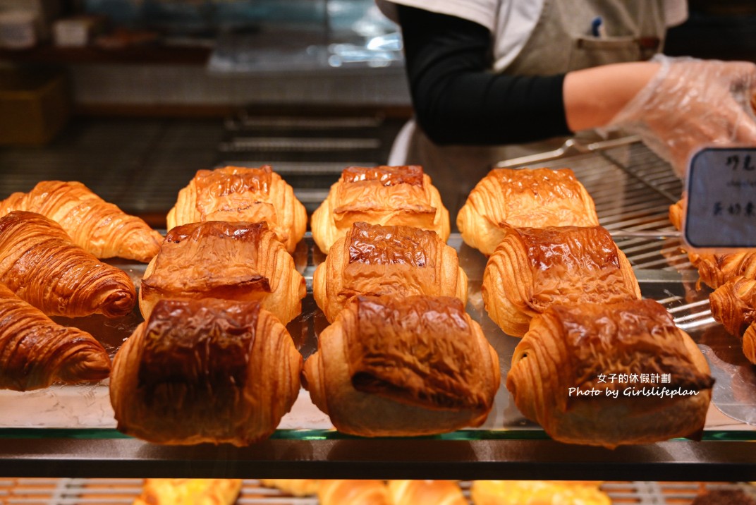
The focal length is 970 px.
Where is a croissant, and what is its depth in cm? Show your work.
Location: (611, 375)
Edge pixels: (513, 364), (711, 386)
Size in the image = sqrt((711 - 513)**2 + (386 - 364)**2) = 199 px
Physical size ~ 11.8 cm
Depth = focal length * physical size / size in the image = 970 * 11.8 / 199 = 57.5 cm
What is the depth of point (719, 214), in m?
0.603
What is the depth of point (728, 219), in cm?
60.4
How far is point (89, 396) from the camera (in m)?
0.606
